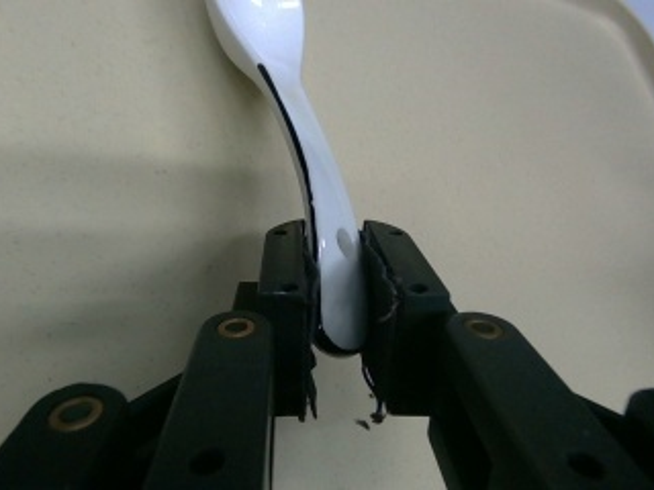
<question>which is nearer, point column 591, row 121 or the spoon at pixel column 309, row 154</question>
<answer>The spoon at pixel column 309, row 154</answer>
<question>the depth at point column 405, row 170?</question>
<answer>About 15.6 cm</answer>
<question>Check which of the tray at pixel column 64, row 205 and point column 571, row 54 is farther from the camera.</question>
<answer>Point column 571, row 54</answer>
<question>what depth is point column 168, row 88 at</question>
<answer>About 11.9 cm</answer>
<question>If you stretched a string from the tray at pixel column 64, row 205 straight to the spoon at pixel column 309, row 154, how long would it be?</question>
<answer>About 5.6 cm</answer>
<question>What's the length of the vector from point column 591, row 121 to point column 571, row 54?</question>
<answer>About 4.8 cm</answer>
<question>Please tell me the depth of point column 272, row 203 as seen from the camera.</question>
<answer>About 12.3 cm</answer>
